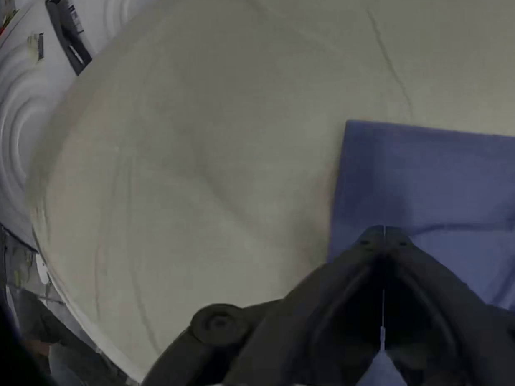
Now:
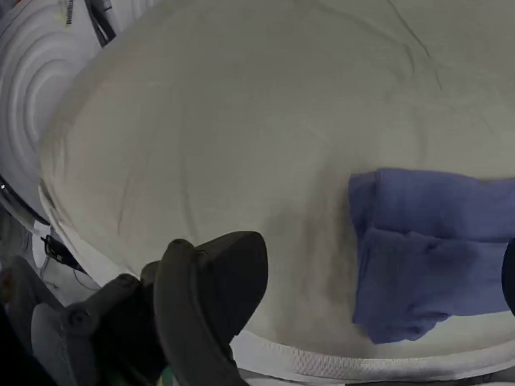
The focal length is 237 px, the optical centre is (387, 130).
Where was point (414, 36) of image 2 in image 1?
[398, 76]
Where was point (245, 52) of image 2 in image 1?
[189, 112]
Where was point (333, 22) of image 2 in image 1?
[294, 58]
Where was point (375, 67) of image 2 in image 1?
[337, 138]
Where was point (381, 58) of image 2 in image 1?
[347, 122]
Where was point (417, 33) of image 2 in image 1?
[403, 69]
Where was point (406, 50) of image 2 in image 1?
[383, 103]
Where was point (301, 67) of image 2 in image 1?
[245, 142]
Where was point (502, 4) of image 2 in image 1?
[512, 9]
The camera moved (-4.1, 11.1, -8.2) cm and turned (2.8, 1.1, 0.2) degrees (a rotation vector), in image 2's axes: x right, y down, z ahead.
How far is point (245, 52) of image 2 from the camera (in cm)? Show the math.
In image 1: (189, 112)
Lens distortion: too large to triangulate
Estimated depth ≈ 31.9 cm
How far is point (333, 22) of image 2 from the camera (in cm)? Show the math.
In image 1: (294, 58)
Lens distortion: too large to triangulate
Estimated depth ≈ 40.4 cm
